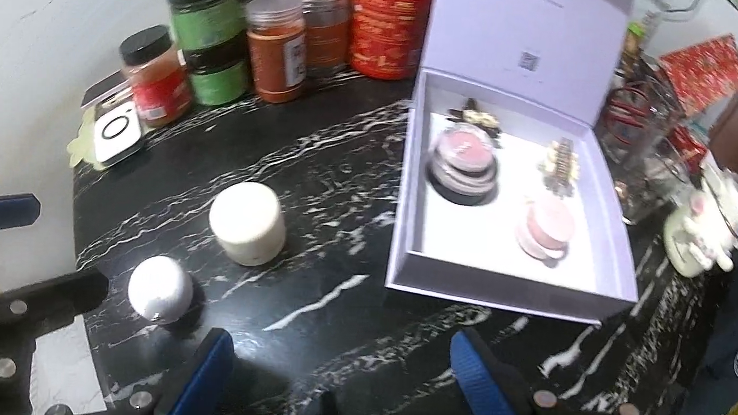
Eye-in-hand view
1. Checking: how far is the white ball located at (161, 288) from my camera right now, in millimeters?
Estimated at 210 millimeters.
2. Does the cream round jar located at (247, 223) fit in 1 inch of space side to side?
no
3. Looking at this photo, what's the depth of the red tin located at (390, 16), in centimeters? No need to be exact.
Its depth is about 30 centimeters.
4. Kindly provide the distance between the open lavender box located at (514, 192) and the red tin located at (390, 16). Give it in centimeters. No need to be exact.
Around 24 centimeters, point to point.
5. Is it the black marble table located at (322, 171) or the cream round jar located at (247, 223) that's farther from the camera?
The black marble table is the farther one.
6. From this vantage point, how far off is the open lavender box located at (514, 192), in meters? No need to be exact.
Its depth is about 0.31 meters.
